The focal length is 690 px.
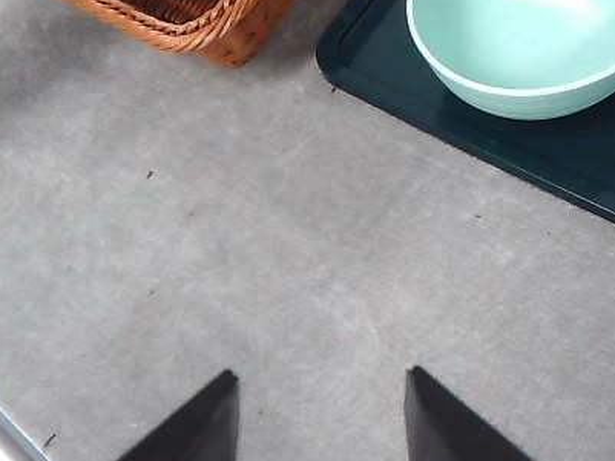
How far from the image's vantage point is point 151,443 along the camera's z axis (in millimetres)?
94

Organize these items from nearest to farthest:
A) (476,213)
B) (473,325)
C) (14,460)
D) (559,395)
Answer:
(559,395), (473,325), (476,213), (14,460)

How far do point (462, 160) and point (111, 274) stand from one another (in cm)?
20.6

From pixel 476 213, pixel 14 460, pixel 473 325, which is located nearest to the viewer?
pixel 473 325

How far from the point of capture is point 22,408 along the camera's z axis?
378 mm

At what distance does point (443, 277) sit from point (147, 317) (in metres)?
0.160

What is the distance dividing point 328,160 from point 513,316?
13.2 centimetres

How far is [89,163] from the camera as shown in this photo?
0.437m

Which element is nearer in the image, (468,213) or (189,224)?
(468,213)

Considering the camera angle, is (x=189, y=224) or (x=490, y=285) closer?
(x=490, y=285)

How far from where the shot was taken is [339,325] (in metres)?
0.341

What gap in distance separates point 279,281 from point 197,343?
5.4cm

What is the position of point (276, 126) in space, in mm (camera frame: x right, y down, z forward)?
(-18, -61, 404)

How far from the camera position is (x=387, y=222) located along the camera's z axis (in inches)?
14.03

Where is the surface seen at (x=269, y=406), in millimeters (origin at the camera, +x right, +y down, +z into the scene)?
(-18, 85, 335)

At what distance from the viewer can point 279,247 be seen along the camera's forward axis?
0.370 m

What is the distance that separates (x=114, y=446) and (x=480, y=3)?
300 mm

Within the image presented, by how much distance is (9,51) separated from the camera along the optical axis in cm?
50.6

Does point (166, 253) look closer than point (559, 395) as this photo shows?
No

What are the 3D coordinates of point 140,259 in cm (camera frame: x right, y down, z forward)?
(-9.5, 1.7, 39.5)

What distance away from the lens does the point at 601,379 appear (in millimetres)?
295

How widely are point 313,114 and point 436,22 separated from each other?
0.089 m

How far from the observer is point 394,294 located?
0.339 m
